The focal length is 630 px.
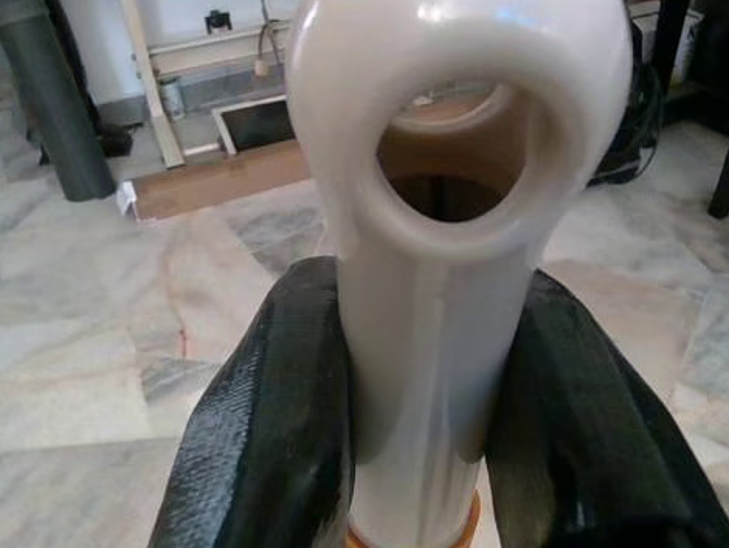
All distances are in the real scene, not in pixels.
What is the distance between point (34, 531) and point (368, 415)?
3.316ft

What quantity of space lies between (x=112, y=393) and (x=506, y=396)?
112.0 centimetres

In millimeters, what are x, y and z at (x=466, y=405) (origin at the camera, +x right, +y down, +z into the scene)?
(12, 15, 75)

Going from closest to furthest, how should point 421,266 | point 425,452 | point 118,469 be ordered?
point 421,266 → point 425,452 → point 118,469

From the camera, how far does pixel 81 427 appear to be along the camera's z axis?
103.6cm

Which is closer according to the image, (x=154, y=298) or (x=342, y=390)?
(x=342, y=390)

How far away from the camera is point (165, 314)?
1232 mm

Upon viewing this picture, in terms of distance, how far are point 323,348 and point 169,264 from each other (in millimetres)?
1346

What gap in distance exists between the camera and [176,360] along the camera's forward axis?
1.135m

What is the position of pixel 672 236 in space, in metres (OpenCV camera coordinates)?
(0.648, -0.079, 1.323)

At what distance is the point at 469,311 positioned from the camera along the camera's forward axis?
64mm

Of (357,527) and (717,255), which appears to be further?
(717,255)

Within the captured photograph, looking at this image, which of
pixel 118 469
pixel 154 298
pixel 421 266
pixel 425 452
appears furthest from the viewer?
pixel 154 298

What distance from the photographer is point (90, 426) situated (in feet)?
3.406

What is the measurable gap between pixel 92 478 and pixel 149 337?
0.291 meters

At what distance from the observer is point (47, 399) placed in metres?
1.084

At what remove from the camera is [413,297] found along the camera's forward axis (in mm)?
63

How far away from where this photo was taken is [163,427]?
1.026m

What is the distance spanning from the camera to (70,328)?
1.217 metres

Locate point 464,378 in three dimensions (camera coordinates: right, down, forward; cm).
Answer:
(1.1, 1.2, 7.2)

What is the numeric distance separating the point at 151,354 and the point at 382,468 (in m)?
1.141

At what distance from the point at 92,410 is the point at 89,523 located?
0.207 metres
